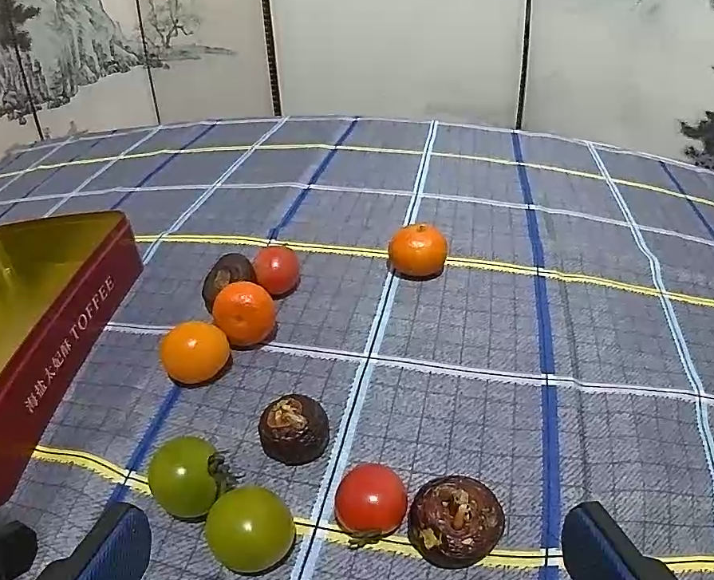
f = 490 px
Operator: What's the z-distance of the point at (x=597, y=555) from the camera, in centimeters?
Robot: Maybe 7.9 centimeters.
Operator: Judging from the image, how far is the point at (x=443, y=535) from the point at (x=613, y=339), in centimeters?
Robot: 18.7 centimeters or so.
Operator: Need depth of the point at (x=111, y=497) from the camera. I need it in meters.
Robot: It's about 0.209 meters away.
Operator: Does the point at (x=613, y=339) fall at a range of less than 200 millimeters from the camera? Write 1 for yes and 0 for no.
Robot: 0
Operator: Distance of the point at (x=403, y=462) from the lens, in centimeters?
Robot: About 22.4 centimeters from the camera.
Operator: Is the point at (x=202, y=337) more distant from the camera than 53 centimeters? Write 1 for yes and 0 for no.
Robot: 0
